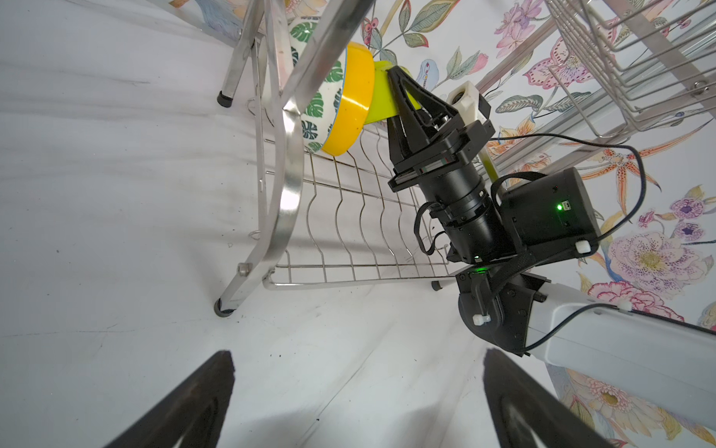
The spot at (218, 418) appears at a camera distance of 3.4 inches.
Between the spot at (572, 86) and the spot at (660, 241), the one lying at greater depth is the spot at (572, 86).
Measured from the camera, the spot at (422, 293) is 15.5 inches away.
